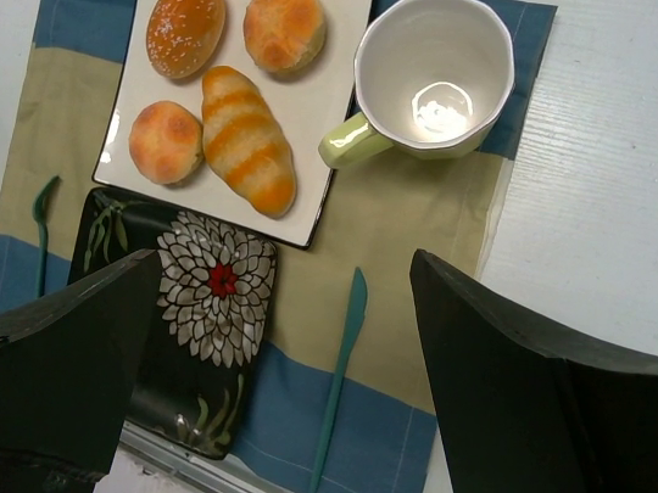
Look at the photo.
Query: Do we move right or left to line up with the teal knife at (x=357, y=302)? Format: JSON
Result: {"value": "right"}
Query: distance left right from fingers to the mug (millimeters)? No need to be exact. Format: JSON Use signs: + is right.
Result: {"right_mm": 89}
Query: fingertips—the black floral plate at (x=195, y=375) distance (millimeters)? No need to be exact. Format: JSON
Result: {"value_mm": 299}
